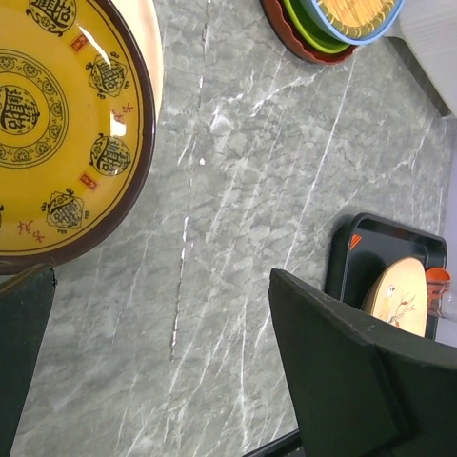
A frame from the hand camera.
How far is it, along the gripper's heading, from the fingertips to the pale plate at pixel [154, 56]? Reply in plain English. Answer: 14.0cm along the approach axis.
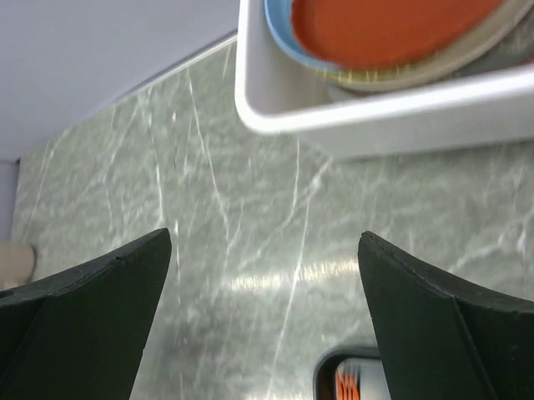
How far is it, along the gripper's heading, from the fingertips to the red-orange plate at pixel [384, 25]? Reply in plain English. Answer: 19.4cm along the approach axis.
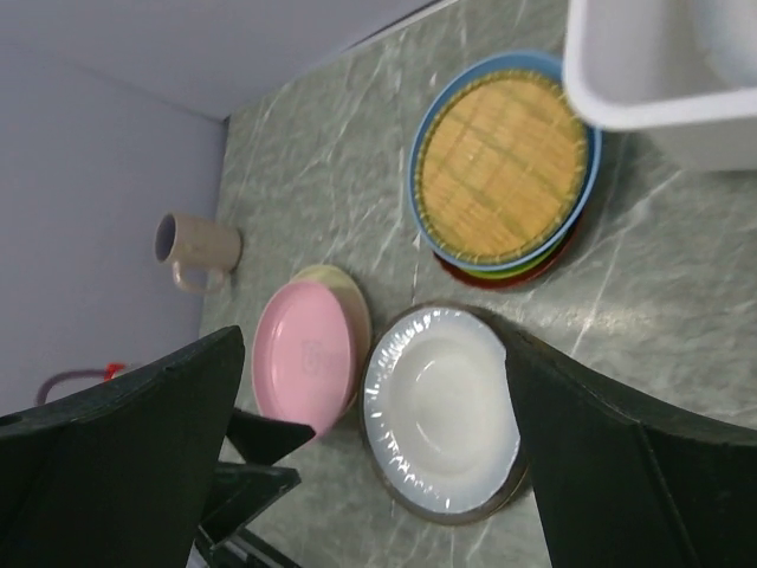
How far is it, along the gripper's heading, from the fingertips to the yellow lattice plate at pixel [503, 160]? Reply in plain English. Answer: 28.4cm along the approach axis.
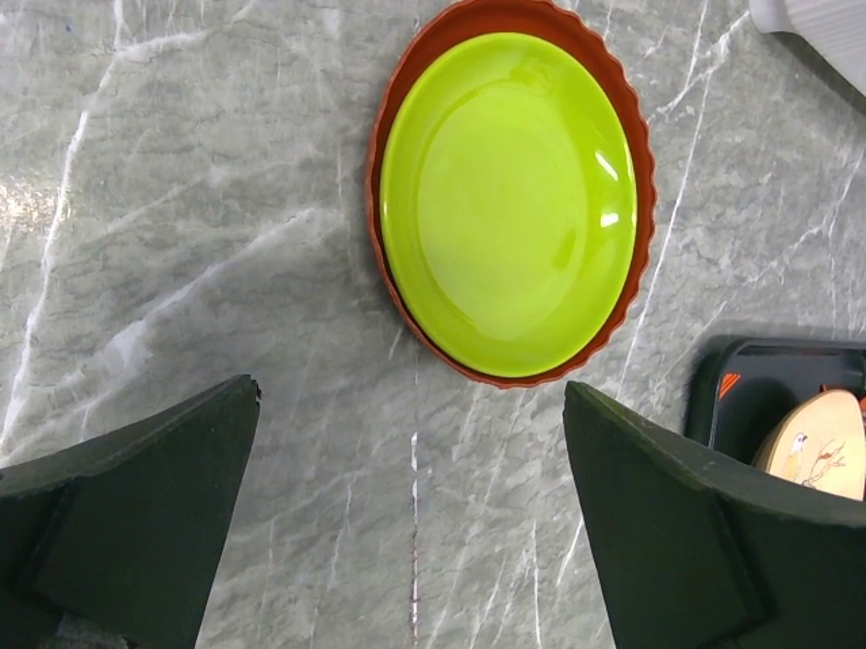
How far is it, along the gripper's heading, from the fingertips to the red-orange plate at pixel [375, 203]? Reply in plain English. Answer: 8.5cm along the approach axis.
